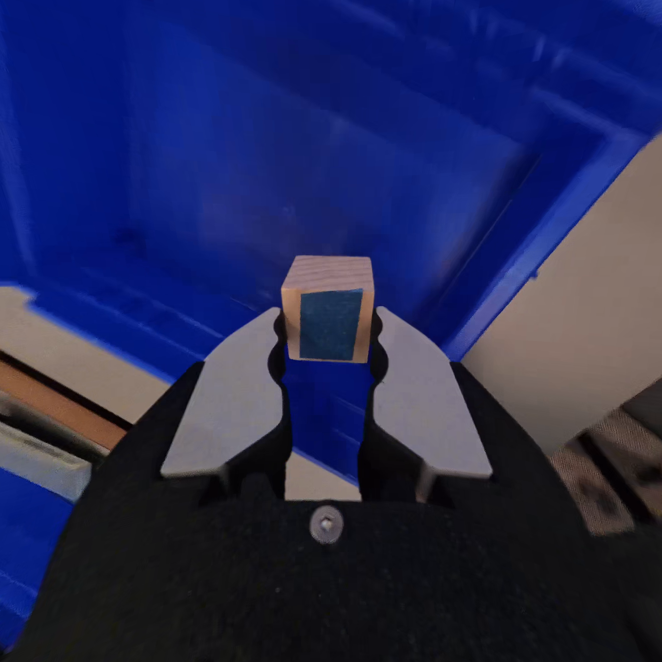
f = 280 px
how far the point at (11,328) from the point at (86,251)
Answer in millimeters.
Around 269 mm.
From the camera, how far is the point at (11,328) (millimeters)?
It's 361 mm away.
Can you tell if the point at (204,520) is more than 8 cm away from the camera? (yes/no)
no
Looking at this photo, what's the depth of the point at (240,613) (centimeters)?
4.0 cm.
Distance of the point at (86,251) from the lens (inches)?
It's 8.7 in away.
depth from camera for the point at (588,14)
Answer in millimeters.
About 75 mm from the camera.
